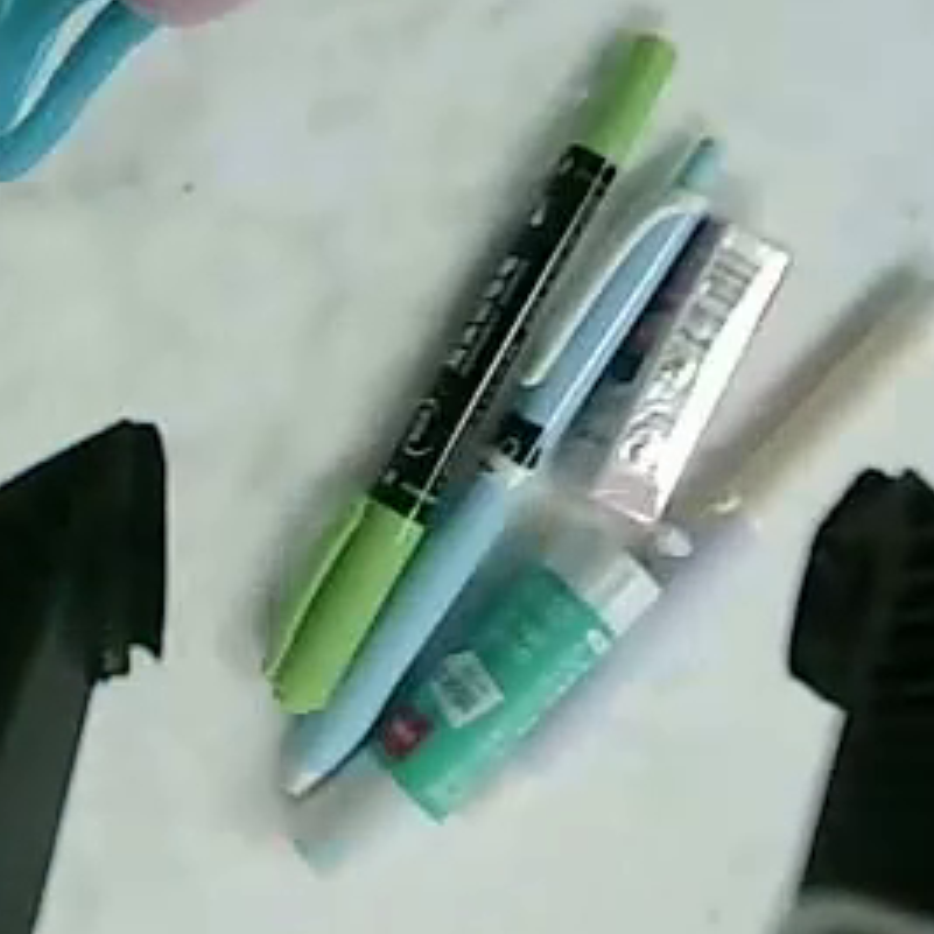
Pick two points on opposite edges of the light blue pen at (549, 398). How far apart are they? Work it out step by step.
Physical size ≈ 14.6 cm
Edges: (288, 793), (715, 149)
Size in the image = √((715 - 288)² + (793 - 149)²) = 773 px
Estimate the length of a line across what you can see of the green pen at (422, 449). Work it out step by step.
Physical size ≈ 14.0 cm
Edges: (280, 697), (659, 39)
Size in the image = √((659 - 280)² + (697 - 39)²) = 759 px
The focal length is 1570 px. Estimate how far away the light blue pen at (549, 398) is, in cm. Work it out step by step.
Depth = focal length × physical size / size in the image = 1570 × 14.6 / 773 = 29.7 cm
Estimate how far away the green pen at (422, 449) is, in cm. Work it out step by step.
Depth = focal length × physical size / size in the image = 1570 × 14.0 / 759 = 29.0 cm
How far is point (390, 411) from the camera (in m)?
0.29
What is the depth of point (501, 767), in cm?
30.2
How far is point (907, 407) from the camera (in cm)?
31.8
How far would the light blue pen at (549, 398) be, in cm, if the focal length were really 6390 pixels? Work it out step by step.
Depth = focal length × physical size / size in the image = 6390 × 14.6 / 773 = 120.7 cm
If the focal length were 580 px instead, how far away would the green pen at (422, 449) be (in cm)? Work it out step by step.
Depth = focal length × physical size / size in the image = 580 × 14.0 / 759 = 10.7 cm
